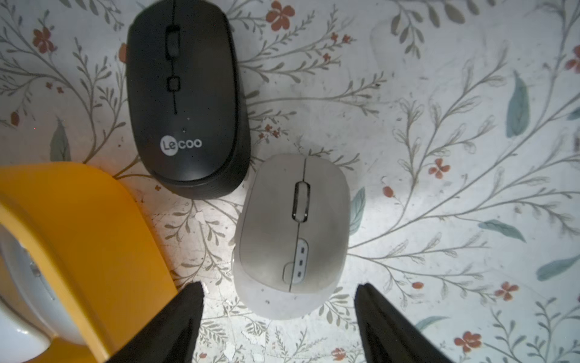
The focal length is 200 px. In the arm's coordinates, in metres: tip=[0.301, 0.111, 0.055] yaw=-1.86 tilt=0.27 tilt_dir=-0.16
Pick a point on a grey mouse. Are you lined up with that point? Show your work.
Grey mouse: pixel (293, 232)
Going straight down, the gripper lands at: (283, 275)
Error right in the picture ≈ 0.005 m
Error up in the picture ≈ 0.021 m
Picture right, in the arm's axes = (cos(yaw), sin(yaw)) = (cos(-1.86), sin(-1.86)) = (-0.285, -0.958)
Picture up, in the arm's axes = (-sin(yaw), cos(yaw)) = (0.958, -0.285)
Move = error right × picture right + error up × picture up = 0.005 × (-0.285, -0.958) + 0.021 × (0.958, -0.285) = (0.019, -0.011) m
Target = tip + move = (0.301, 0.111) + (0.019, -0.011) = (0.320, 0.100) m
Length of the move = √(0.019² + (-0.011)²) = 0.022 m
Lined up (within 0.02 m)? 0.022 ≥ 0.02, so no
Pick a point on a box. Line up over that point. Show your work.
Box: pixel (79, 220)
Going straight down, the gripper lands at: (283, 275)
Error right in the picture ≈ -0.096 m
Error up in the picture ≈ 0.031 m
Picture right, in the arm's axes = (cos(yaw), sin(yaw)) = (cos(-1.86), sin(-1.86)) = (-0.285, -0.958)
Picture up, in the arm's axes = (-sin(yaw), cos(yaw)) = (0.958, -0.285)
Move = error right × picture right + error up × picture up = -0.096 × (-0.285, -0.958) + 0.031 × (0.958, -0.285) = (0.057, 0.083) m
Target = tip + move = (0.301, 0.111) + (0.057, 0.083) = (0.358, 0.194) m
Length of the move = √(0.057² + 0.083²) = 0.101 m
Already lined up (within 0.02 m)? 0.101 ≥ 0.02, so no
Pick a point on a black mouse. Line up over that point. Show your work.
Black mouse: pixel (185, 94)
Going straight down, the gripper lands at: (283, 275)
Error right in the picture ≈ -0.053 m
Error up in the picture ≈ 0.087 m
Picture right, in the arm's axes = (cos(yaw), sin(yaw)) = (cos(-1.86), sin(-1.86)) = (-0.285, -0.958)
Picture up, in the arm's axes = (-sin(yaw), cos(yaw)) = (0.958, -0.285)
Move = error right × picture right + error up × picture up = -0.053 × (-0.285, -0.958) + 0.087 × (0.958, -0.285) = (0.098, 0.026) m
Target = tip + move = (0.301, 0.111) + (0.098, 0.026) = (0.399, 0.137) m
Length of the move = √(0.098² + 0.026²) = 0.101 m
Already lined up (within 0.02 m)? 0.101 ≥ 0.02, so no
